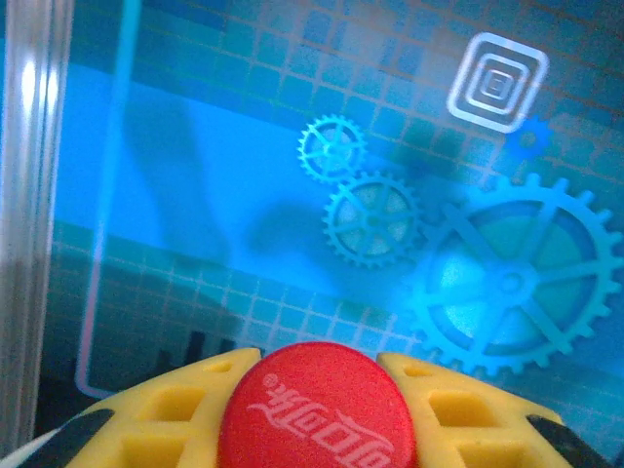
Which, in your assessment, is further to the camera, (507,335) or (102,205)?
(507,335)

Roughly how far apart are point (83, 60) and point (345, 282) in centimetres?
39.9

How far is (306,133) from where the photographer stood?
0.440 m

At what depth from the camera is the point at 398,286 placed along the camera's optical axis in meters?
0.501

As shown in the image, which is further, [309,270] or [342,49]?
[309,270]

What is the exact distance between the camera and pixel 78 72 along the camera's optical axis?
1.368 ft

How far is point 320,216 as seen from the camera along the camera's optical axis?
473 mm

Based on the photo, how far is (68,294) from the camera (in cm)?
50.5

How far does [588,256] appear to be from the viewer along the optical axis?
1.586 feet

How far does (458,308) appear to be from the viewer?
0.510 m

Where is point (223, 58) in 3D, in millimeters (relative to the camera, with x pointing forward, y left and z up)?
(414, 97, 192)

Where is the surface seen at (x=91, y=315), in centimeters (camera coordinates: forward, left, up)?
(51.5, 30.2, -11.2)

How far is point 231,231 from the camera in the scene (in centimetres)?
47.9

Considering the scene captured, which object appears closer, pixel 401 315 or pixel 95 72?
pixel 95 72

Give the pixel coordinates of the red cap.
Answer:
[316,405]

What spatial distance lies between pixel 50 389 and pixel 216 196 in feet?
1.296

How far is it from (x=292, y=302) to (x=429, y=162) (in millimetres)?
249

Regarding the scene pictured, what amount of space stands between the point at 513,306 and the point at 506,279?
0.043 metres
